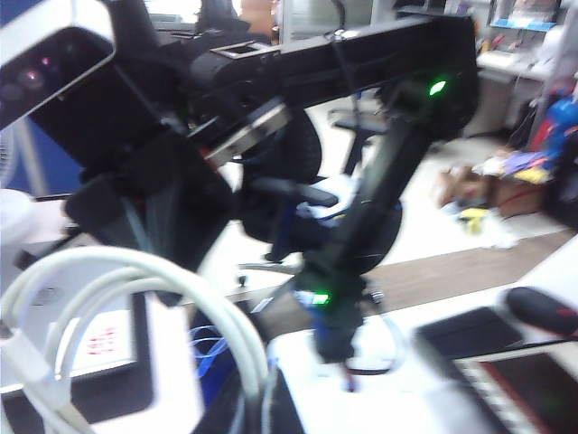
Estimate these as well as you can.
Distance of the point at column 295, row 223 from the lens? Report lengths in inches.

Maybe 48.7 in.

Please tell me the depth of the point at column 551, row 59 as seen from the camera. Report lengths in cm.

Roughly 257.0 cm from the viewpoint.

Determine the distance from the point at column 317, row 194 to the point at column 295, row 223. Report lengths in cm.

~18.1 cm

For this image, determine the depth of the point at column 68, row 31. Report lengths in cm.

Looks like 17.9 cm.

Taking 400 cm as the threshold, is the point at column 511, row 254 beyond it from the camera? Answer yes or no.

No.

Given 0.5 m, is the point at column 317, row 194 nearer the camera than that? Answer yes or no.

No.

